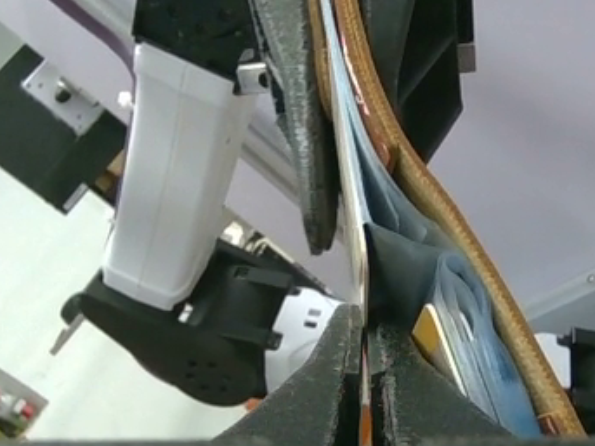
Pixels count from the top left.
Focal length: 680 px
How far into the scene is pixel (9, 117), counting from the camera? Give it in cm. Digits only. 115.0
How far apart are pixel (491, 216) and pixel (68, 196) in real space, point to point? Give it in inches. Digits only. 29.5
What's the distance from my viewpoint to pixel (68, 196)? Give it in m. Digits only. 1.187
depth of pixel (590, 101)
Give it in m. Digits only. 0.607
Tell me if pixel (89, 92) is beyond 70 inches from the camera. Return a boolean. false
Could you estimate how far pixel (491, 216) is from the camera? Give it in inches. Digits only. 28.7
